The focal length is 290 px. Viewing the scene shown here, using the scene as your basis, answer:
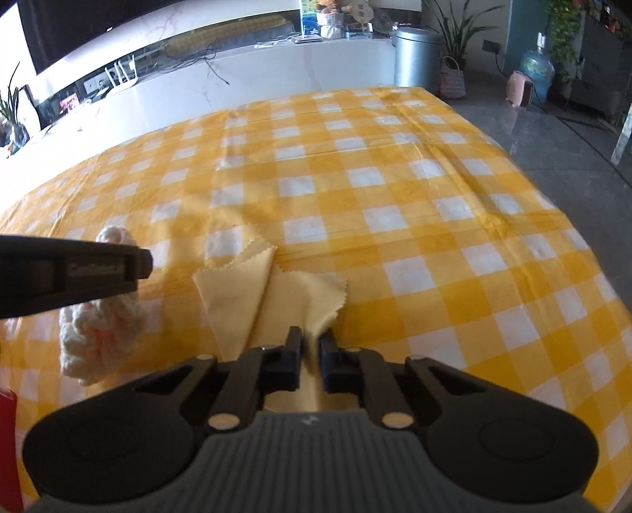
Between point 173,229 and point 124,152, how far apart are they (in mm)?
228

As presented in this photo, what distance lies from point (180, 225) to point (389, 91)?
0.357 metres

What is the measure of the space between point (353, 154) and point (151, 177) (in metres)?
0.217

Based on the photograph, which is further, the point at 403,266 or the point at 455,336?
the point at 403,266

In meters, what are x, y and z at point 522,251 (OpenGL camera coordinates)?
(0.161, 0.011, -0.185)

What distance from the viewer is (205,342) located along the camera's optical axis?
16.5 centimetres

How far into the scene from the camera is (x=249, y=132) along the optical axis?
1.044 feet

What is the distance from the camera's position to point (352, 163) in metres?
0.261

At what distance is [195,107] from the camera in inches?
50.10

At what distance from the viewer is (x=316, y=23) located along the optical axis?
1.188 metres

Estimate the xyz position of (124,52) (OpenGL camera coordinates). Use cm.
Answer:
(-105.8, 120.3, -107.6)

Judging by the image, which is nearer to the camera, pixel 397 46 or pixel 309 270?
pixel 309 270

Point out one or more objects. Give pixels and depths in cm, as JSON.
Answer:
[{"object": "pale yellow cloth", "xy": [273, 299], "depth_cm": 17.8}]

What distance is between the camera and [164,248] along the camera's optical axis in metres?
0.215

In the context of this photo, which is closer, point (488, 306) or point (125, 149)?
point (488, 306)

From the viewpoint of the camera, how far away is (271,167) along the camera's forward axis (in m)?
0.266

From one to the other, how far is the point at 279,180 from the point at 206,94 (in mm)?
1355

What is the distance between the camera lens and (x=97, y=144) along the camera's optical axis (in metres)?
1.250
